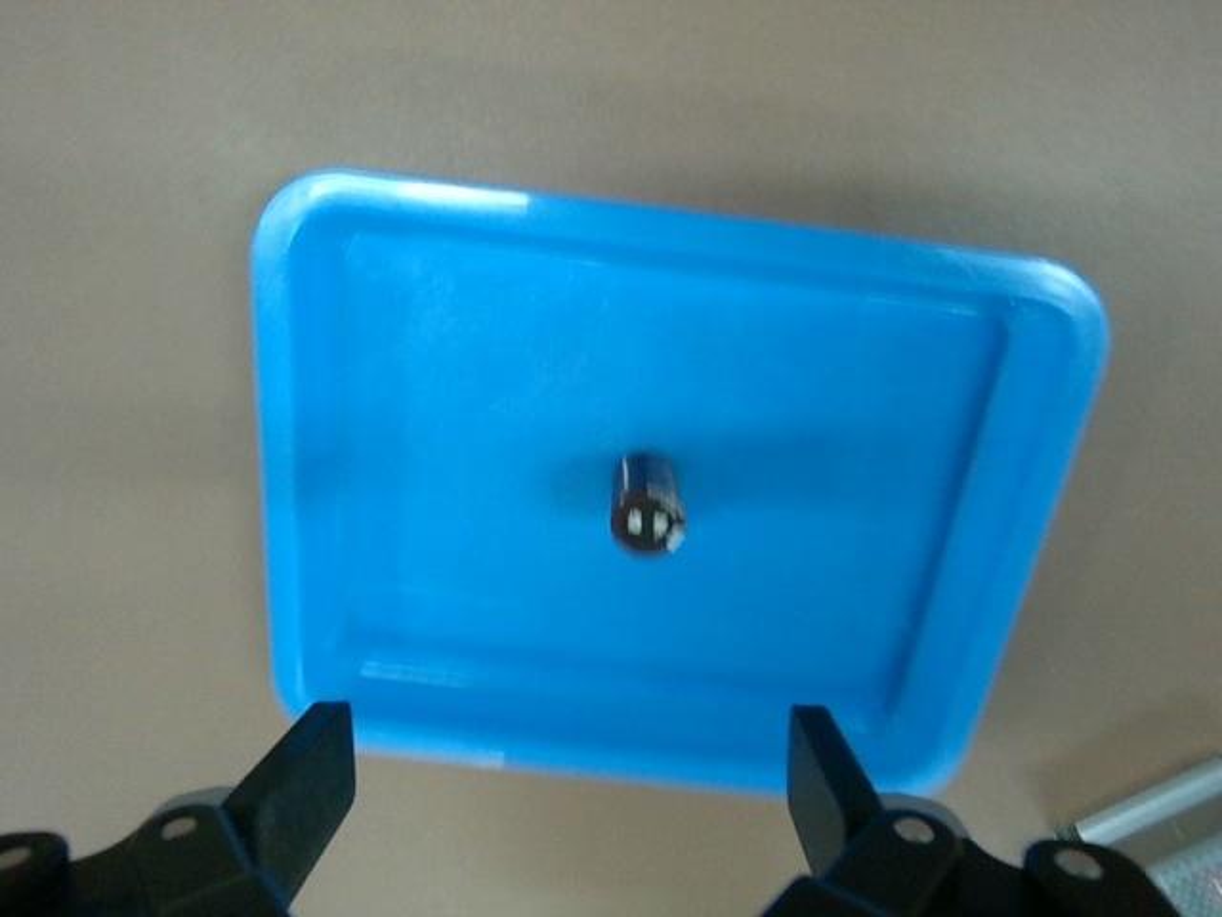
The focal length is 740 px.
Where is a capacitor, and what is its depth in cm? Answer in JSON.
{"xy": [646, 507], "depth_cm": 29.1}
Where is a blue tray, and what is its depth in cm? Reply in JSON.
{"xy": [863, 405], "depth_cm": 32.7}
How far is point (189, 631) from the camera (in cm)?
37.1
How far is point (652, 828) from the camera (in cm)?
41.3
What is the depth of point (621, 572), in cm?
35.7
